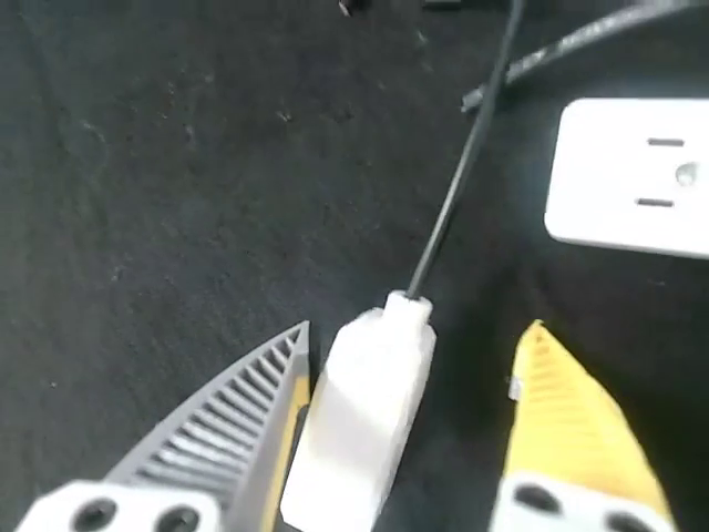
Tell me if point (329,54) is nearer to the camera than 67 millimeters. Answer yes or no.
no

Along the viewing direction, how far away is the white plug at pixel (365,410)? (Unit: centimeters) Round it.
Maybe 11 centimeters.

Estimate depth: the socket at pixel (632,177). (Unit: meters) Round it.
The socket at pixel (632,177) sits about 0.10 meters away.

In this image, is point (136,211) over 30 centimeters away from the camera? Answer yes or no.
no

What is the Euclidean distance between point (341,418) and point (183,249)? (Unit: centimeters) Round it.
It's about 8 centimeters.

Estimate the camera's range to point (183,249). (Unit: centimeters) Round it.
It's roughly 16 centimeters from the lens.

